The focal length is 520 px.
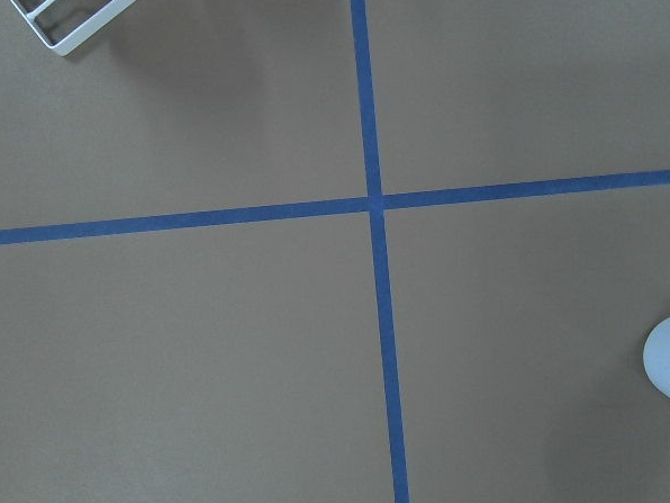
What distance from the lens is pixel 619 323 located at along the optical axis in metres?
0.358

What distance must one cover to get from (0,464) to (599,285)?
0.436 metres

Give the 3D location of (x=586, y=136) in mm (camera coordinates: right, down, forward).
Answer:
(171, -78, 356)

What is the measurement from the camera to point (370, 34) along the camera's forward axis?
357mm

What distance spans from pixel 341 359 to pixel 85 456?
192 millimetres

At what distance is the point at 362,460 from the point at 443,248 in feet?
0.517

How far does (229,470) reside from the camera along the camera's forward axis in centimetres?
36.3

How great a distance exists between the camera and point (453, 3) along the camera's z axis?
356mm

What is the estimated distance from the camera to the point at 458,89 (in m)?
0.356

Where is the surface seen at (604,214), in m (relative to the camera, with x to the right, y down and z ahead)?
(0.184, -0.025, 0.356)

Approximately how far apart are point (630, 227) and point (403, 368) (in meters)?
0.182

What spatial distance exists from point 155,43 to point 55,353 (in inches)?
8.87

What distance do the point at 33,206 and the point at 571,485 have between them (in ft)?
1.380

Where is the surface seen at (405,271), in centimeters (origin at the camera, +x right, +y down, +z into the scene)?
(4.8, 1.4, 35.9)

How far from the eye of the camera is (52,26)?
358 mm

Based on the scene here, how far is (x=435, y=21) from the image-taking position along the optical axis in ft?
1.168

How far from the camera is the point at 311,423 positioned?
1.186 ft

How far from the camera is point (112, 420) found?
36.3 cm
